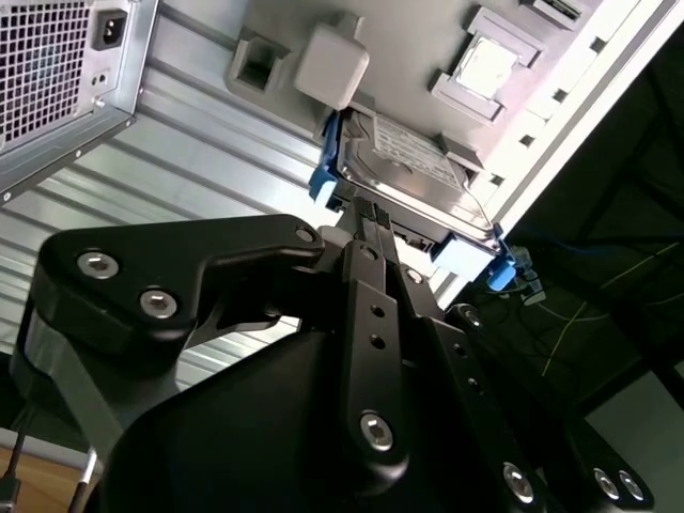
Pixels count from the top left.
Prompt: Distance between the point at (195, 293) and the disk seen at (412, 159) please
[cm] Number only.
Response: 21.0

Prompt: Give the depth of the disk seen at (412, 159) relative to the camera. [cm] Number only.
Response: 26.3

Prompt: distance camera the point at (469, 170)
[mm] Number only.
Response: 320

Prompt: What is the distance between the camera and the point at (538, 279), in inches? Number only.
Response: 54.7

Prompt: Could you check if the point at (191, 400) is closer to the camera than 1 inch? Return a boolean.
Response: false

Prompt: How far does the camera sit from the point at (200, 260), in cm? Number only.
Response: 8.6

